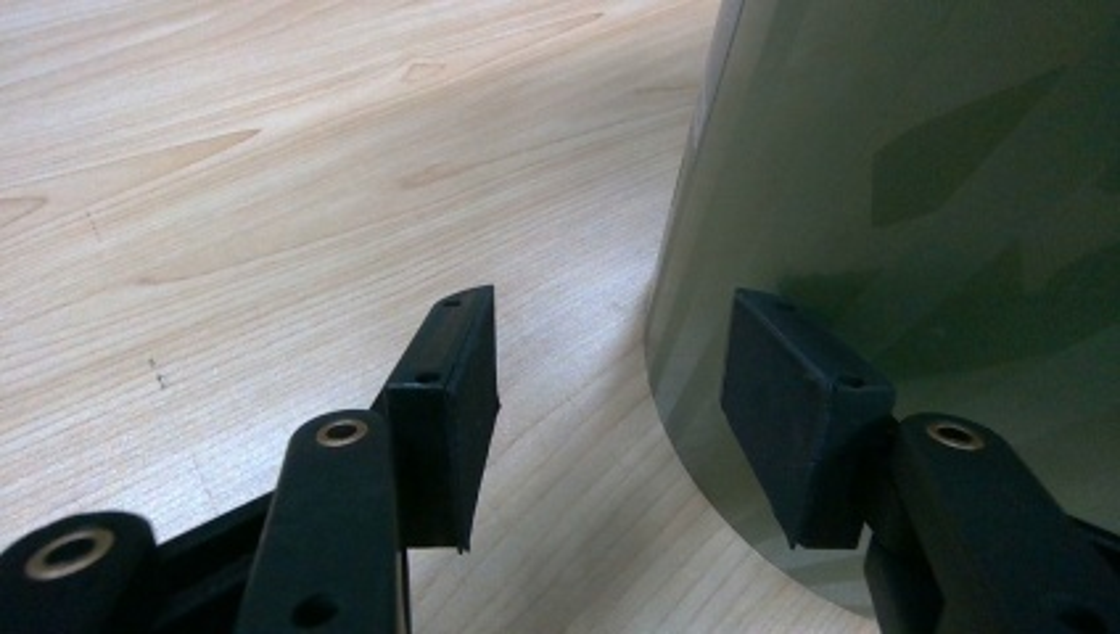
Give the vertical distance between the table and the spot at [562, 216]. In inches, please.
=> 0.0
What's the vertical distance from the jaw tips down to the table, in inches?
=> 2.6
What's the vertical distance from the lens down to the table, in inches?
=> 6.5
